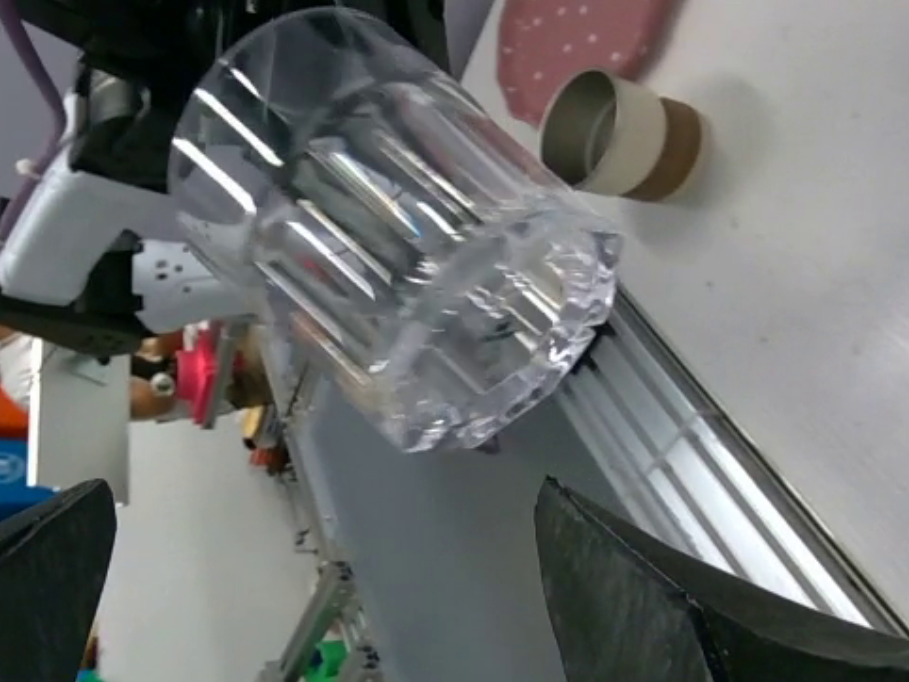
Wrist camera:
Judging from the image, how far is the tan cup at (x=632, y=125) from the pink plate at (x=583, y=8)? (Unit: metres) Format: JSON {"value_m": 0.204}
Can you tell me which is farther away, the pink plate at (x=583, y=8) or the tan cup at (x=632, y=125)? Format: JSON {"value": "pink plate"}
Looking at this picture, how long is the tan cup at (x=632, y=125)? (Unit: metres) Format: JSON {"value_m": 0.103}
